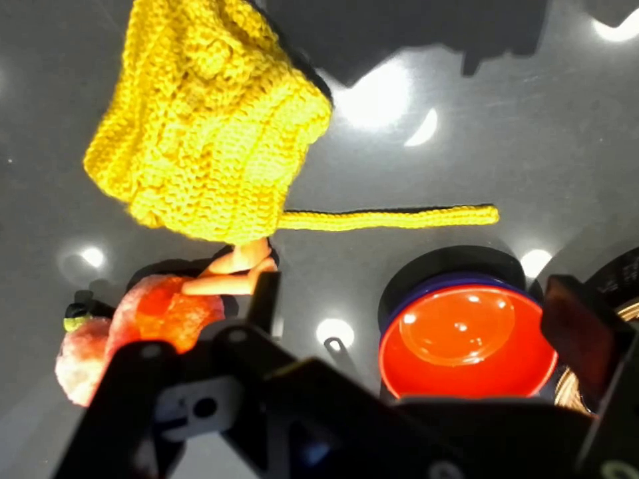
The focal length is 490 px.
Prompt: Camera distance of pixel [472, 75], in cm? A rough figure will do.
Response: about 34 cm

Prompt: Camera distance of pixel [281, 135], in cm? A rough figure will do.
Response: about 35 cm

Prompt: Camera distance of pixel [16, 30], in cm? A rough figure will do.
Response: about 36 cm

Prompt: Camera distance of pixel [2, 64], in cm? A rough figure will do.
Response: about 37 cm

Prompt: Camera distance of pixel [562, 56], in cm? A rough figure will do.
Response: about 33 cm

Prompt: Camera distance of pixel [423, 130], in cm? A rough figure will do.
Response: about 36 cm

